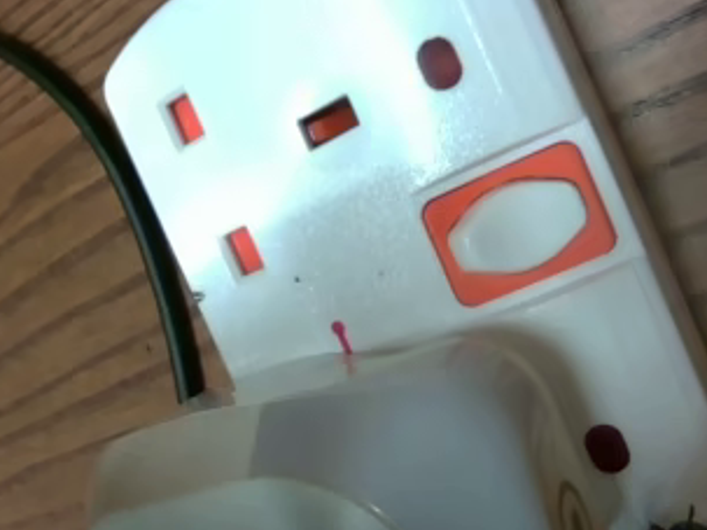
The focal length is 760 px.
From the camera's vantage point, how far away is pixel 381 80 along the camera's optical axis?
0.102 metres

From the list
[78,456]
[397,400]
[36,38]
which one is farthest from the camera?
[78,456]

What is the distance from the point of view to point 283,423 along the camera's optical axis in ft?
0.285

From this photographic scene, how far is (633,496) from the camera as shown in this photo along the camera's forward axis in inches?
4.02

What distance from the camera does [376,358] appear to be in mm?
102

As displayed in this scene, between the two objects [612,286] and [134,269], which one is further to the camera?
[134,269]

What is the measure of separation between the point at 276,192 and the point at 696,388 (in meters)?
0.063

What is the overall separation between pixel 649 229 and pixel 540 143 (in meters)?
0.022

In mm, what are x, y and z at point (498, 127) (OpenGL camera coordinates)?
(18, 18, -99)

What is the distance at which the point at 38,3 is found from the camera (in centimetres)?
15.5

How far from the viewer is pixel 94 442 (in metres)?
0.178

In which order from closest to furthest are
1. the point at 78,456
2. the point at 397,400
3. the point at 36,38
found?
1. the point at 397,400
2. the point at 36,38
3. the point at 78,456

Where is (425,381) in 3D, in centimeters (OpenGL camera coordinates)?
(0.8, -1.3, -8.4)

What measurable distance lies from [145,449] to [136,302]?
6.9 centimetres

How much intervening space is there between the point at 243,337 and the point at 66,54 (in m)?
0.078

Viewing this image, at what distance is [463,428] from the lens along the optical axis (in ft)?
0.260

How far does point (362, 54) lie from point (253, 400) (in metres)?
0.048

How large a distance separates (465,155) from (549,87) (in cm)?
1.3

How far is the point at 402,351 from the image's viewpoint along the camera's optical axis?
106 millimetres

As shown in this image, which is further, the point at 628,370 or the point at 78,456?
the point at 78,456

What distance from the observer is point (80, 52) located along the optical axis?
15.3cm

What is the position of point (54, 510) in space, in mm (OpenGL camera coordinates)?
(-78, -64, -191)

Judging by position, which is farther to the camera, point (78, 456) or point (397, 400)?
point (78, 456)
